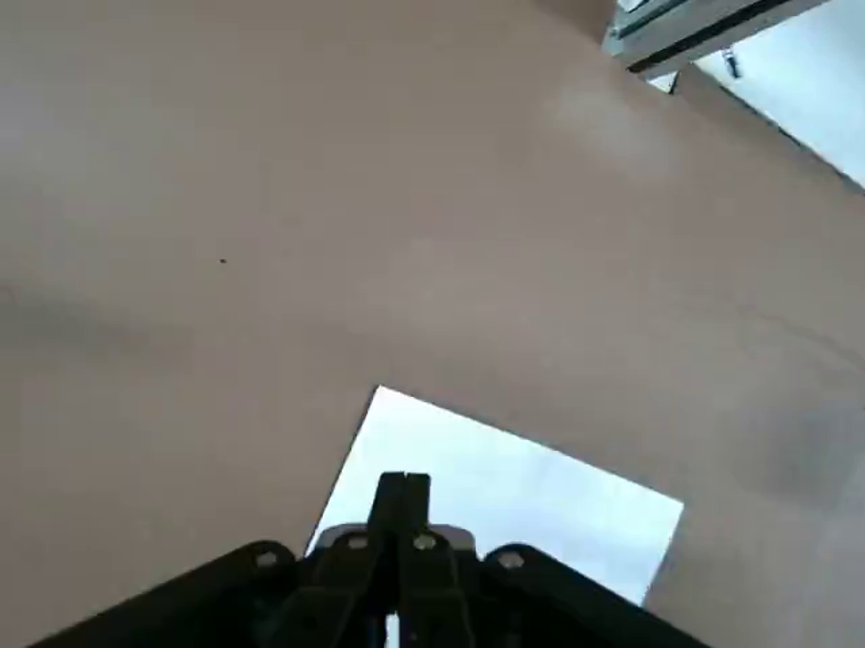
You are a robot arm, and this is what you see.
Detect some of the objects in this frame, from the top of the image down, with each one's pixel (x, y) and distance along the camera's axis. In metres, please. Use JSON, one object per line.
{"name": "white paper sheet", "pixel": [804, 73], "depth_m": 0.454}
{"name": "white paper sheet", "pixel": [502, 488], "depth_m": 0.415}

